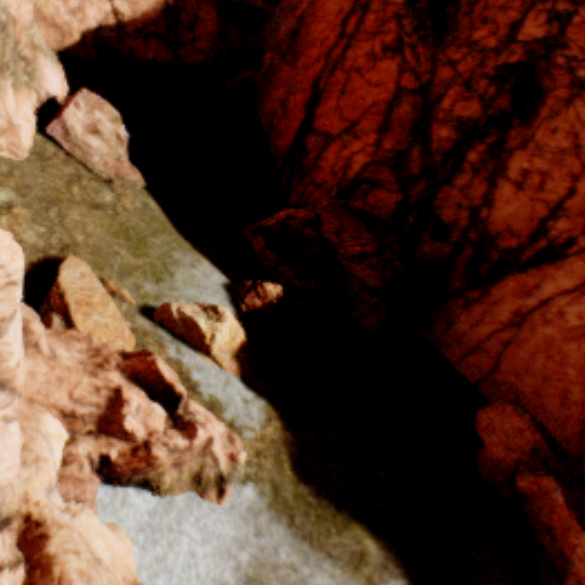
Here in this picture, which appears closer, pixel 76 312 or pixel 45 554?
pixel 45 554

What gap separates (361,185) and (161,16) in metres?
11.8

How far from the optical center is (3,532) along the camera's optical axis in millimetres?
9777

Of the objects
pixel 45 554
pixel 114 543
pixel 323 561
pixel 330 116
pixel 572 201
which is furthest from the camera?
pixel 330 116

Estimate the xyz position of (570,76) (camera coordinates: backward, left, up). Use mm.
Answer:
(-21387, -7500, 6158)

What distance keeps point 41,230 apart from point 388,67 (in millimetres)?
12695

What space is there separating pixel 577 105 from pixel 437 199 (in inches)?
177

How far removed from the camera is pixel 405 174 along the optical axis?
23.4 m

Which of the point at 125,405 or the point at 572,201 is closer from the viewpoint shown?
the point at 125,405

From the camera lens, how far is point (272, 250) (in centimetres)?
2277

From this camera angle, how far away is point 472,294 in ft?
76.1

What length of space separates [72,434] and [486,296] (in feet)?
46.0

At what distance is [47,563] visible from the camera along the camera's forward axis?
33.3ft

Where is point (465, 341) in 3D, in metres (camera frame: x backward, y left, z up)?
(-23.02, -4.80, -1.25)

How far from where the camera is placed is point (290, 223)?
2247 cm

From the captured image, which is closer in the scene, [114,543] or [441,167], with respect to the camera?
[114,543]

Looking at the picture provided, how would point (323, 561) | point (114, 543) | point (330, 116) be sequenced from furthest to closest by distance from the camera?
1. point (330, 116)
2. point (323, 561)
3. point (114, 543)

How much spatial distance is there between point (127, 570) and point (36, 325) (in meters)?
4.46

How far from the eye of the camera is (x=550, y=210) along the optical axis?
72.8 feet

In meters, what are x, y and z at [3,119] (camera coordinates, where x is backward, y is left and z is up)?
(-18.49, 8.12, 4.86)

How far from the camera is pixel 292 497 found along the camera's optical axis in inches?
634

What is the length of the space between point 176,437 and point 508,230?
43.1ft

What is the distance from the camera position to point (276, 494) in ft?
52.3
